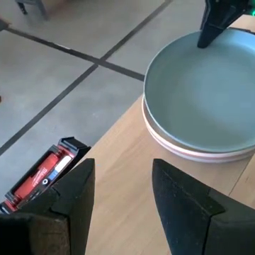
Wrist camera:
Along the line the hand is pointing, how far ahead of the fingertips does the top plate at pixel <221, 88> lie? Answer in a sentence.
It's 224 mm.
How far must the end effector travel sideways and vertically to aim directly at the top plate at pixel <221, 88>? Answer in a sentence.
Move 151 mm to the right and 1 mm up.
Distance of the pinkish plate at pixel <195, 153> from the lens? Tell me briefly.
Estimated at 287 mm.
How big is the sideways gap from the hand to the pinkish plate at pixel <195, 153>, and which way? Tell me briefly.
Best guess: 103 mm to the right.
